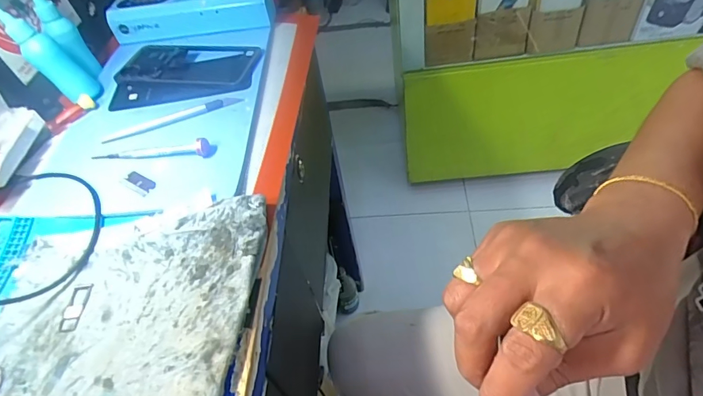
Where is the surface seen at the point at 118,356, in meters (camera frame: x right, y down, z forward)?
(-0.163, 0.111, 0.302)

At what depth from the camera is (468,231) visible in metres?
1.43

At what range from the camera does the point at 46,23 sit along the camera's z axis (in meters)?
0.49

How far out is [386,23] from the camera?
7.618 ft

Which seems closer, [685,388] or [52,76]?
[685,388]

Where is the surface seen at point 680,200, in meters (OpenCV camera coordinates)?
(0.195, 0.002, 0.256)

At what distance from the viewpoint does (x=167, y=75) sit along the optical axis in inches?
20.29

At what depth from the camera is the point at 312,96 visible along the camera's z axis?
0.67m

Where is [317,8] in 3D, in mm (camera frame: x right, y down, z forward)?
(-192, -1061, 2427)

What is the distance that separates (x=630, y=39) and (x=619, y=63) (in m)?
0.07

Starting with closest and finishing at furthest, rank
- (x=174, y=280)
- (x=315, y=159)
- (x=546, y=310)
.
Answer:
(x=546, y=310) < (x=174, y=280) < (x=315, y=159)

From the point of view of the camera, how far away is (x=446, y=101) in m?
1.15

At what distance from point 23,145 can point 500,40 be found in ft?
3.14

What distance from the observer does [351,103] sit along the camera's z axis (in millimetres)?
1814

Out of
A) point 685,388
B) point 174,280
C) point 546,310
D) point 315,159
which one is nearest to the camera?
point 546,310

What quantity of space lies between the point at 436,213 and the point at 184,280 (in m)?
1.12

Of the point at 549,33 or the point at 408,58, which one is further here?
the point at 408,58

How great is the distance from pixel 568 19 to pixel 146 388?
1.10 metres

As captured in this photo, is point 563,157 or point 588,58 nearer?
point 588,58

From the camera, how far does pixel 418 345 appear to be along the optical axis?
0.51 meters

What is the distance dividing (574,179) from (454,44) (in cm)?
64.1

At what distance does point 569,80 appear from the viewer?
1.13 meters
